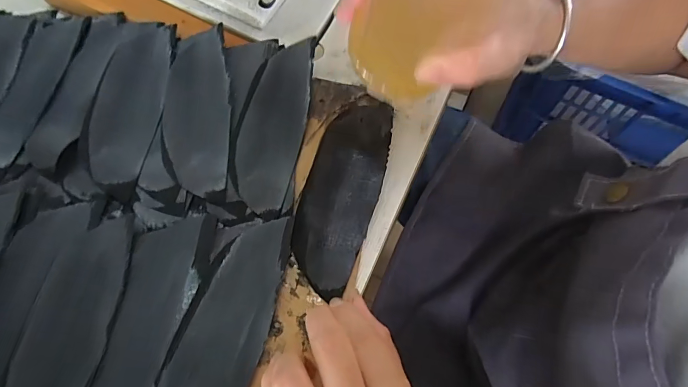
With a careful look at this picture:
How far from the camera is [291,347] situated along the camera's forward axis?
225mm

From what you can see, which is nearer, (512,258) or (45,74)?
(45,74)

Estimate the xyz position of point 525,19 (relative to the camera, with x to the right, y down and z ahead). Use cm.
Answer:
(9.1, -8.7, 20.0)

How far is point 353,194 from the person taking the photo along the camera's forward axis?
0.268 m

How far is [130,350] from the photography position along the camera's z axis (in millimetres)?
215

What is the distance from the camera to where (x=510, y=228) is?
1.335 feet

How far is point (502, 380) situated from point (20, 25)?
48.6cm

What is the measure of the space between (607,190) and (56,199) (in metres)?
0.366

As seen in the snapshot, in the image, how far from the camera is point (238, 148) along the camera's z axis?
0.893ft

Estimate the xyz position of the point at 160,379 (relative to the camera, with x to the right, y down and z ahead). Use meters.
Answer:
(-0.096, 0.097, 0.210)

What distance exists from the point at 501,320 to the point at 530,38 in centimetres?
25.8

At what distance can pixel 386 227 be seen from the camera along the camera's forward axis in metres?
0.262

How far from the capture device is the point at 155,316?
225mm

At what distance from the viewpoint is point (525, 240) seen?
0.397 m

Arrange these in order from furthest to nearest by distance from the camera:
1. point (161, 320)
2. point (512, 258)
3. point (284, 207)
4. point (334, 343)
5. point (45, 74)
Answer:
point (512, 258) > point (45, 74) > point (284, 207) > point (161, 320) > point (334, 343)

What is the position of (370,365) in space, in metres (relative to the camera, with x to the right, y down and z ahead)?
(0.012, 0.079, 0.186)

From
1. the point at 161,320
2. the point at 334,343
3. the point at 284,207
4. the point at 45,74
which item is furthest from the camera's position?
the point at 45,74

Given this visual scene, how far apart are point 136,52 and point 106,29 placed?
0.039 m

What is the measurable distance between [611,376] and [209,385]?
220mm

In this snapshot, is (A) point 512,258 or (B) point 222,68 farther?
(A) point 512,258

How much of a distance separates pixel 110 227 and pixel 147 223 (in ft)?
0.068

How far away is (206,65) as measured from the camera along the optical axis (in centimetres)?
29.3

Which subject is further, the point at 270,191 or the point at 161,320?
the point at 270,191
